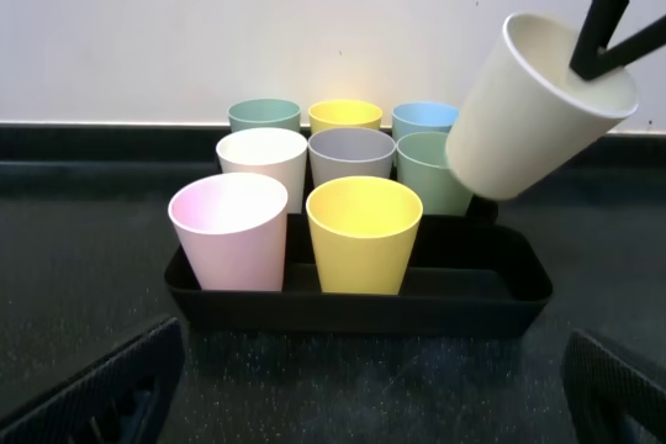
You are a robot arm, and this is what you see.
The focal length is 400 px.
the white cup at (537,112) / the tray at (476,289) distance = 7 inches
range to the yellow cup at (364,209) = 11 inches
